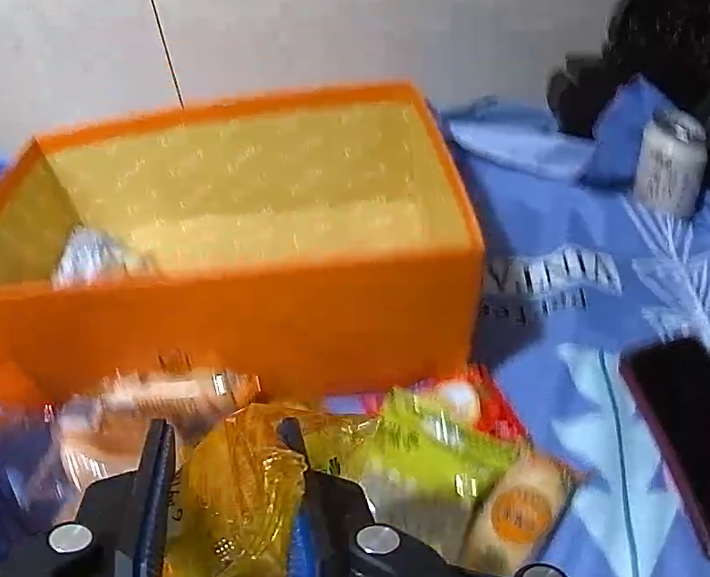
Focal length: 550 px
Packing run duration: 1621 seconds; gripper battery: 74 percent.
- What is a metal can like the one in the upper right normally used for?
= It is used to hold a drink.
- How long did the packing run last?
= 1621 seconds
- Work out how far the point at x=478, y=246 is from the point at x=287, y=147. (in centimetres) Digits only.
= 24.0
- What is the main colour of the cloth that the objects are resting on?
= Blue
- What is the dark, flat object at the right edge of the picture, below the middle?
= It is a smartphone.
